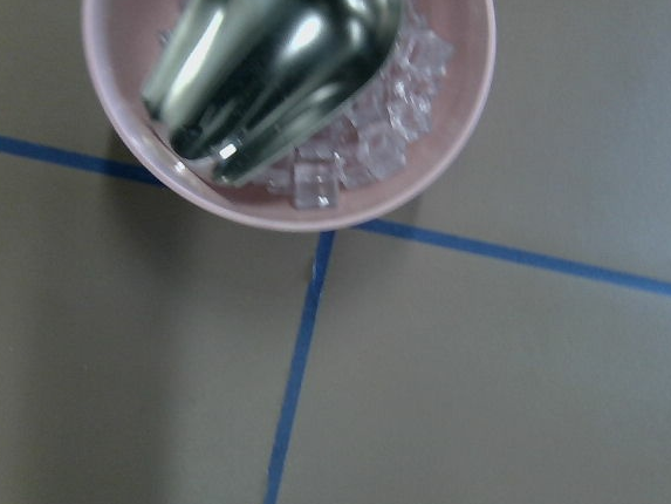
1. What is the distance between the camera and the polished metal scoop near <268, 59>, in centimetres? Answer in JSON.
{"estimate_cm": 28.1}
2. What's the camera depth reading for the smooth pink bowl near <438, 155>, in centimetres? Answer in JSON.
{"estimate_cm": 28.3}
3. The surface at <90, 167> from the surface at <96, 281>, distance, in centimetres? Answer in JSON.
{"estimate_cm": 7.2}
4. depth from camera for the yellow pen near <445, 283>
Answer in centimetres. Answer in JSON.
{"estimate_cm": null}
5. how far away is the surface at <68, 150> from the surface at <116, 457>
Answer in centimetres. Answer in JSON.
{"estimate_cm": 19.7}
